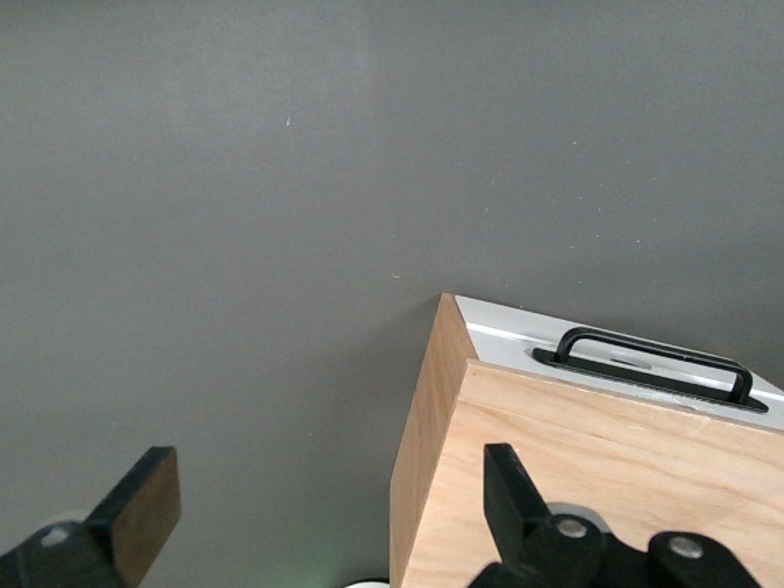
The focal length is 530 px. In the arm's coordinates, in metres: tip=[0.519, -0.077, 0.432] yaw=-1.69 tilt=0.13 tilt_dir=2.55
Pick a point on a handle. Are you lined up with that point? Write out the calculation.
Handle: at (738, 396)
Spot straight below the gripper: (380, 256)
Offset right in the picture ≈ 0.310 m
Offset up in the picture ≈ -0.102 m
Picture right, in the arm's axes = (cos(yaw), sin(yaw)) = (cos(-1.69), sin(-1.69)) = (-0.119, -0.993)
Picture up, in the arm's axes = (-sin(yaw), cos(yaw)) = (0.993, -0.119)
Move = offset right * picture right + offset up * picture up = 0.310 * (-0.119, -0.993) + (-0.102) * (0.993, -0.119) = (-0.138, -0.296) m
New position = tip + move = (0.519, -0.077) + (-0.138, -0.296) = (0.381, -0.373) m
Length of the move = sqrt((-0.138)^2 + (-0.296)^2) = 0.327 m
Lined up (within 0.02 m)? 0.327 >= 0.02, so no
